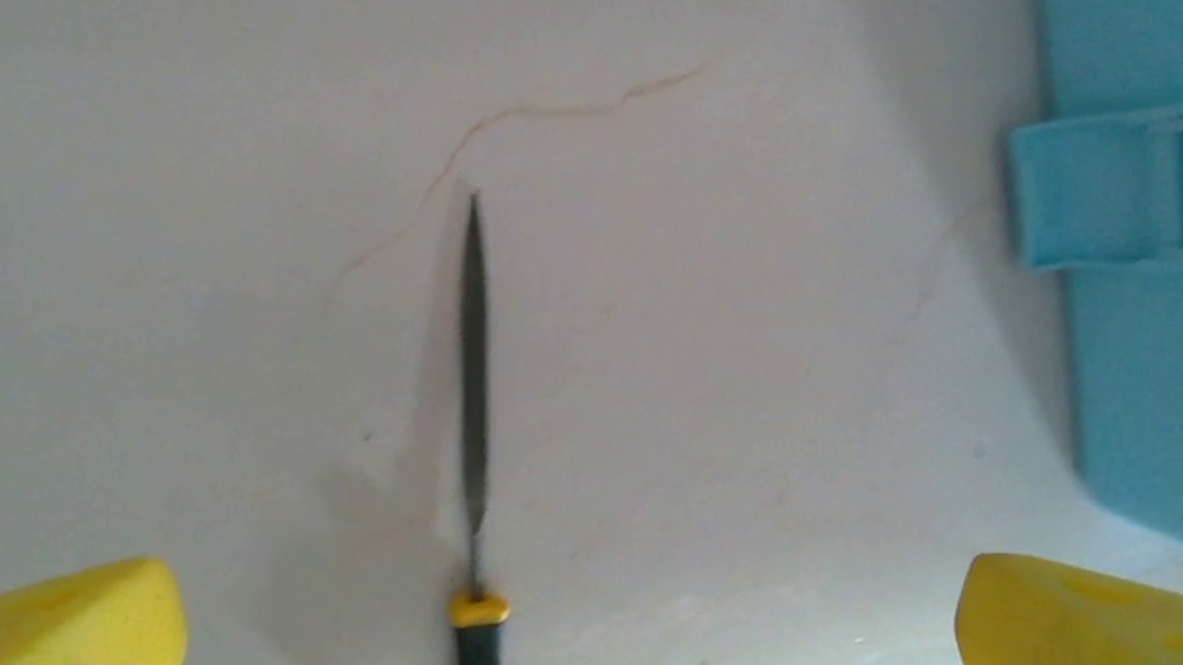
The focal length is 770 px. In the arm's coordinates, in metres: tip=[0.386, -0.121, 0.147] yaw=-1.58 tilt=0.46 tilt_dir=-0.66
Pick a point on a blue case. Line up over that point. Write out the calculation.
Blue case: pixel (1097, 175)
Spot straight below the gripper: (434, 401)
Error right in the picture ≈ 0.198 m
Error up in the picture ≈ 0.061 m
Picture right, in the arm's axes = (cos(yaw), sin(yaw)) = (cos(-1.58), sin(-1.58)) = (-0.009, -1.000)
Picture up, in the arm's axes = (-sin(yaw), cos(yaw)) = (1.000, -0.009)
Move = error right × picture right + error up × picture up = 0.198 × (-0.009, -1.000) + 0.061 × (1.000, -0.009) = (0.059, -0.199) m
Target = tip + move = (0.386, -0.121) + (0.059, -0.199) = (0.445, -0.320) m
Distance to move = √(0.059² + (-0.199)²) = 0.208 m
Lined up before the move (within 0.02 m)? 0.208 ≥ 0.02, so no
